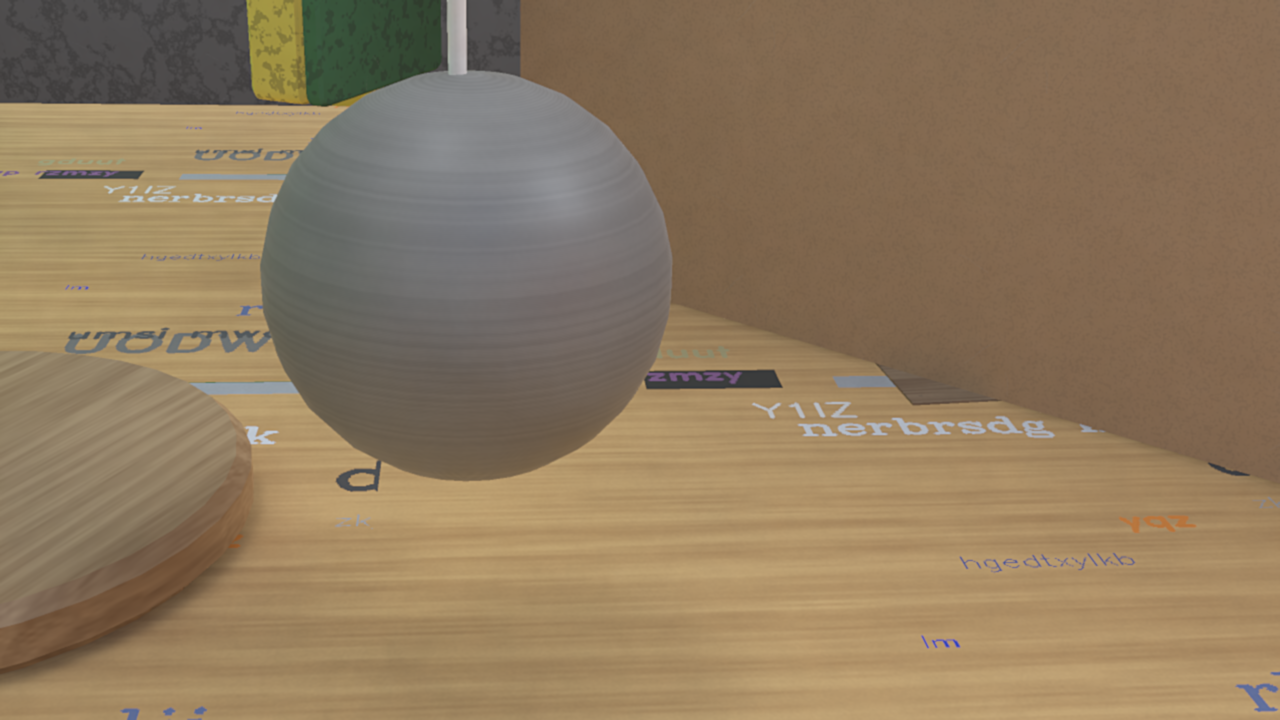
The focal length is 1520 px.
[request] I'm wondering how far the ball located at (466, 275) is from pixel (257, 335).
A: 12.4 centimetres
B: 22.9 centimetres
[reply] B
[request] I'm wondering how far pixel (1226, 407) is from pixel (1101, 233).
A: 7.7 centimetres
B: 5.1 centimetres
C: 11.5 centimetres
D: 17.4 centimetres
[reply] B
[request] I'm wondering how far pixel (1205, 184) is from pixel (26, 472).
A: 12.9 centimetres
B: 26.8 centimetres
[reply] B
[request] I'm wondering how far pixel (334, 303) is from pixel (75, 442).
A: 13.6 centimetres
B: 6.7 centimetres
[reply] A
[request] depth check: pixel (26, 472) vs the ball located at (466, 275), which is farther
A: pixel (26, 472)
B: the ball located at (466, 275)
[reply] A
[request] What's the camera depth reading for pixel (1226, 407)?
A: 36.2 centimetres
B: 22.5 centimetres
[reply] A
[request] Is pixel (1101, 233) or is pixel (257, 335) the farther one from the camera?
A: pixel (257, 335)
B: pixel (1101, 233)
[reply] A
